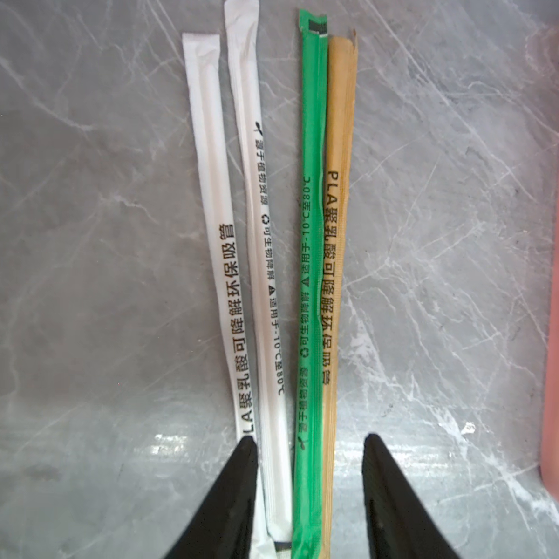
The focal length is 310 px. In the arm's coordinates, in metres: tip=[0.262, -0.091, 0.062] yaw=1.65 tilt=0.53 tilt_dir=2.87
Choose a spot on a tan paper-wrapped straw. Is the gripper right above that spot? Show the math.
Tan paper-wrapped straw: pixel (342, 47)
Going straight down, the gripper lands at: (296, 402)
Error right in the picture ~ 0.023 m
Error up in the picture ~ 0.149 m
Picture right, in the arm's axes = (cos(yaw), sin(yaw)) = (cos(1.65), sin(1.65)) = (-0.079, 0.997)
Picture up, in the arm's axes = (-sin(yaw), cos(yaw)) = (-0.997, -0.079)
Move = error right * picture right + error up * picture up = 0.023 * (-0.079, 0.997) + 0.149 * (-0.997, -0.079) = (-0.150, 0.011) m
New position = tip + move = (0.262, -0.091) + (-0.150, 0.011) = (0.112, -0.080) m
Length of the move = sqrt((-0.150)**2 + 0.011**2) = 0.150 m
Lined up (within 0.02 m)? 0.150 >= 0.02, so no
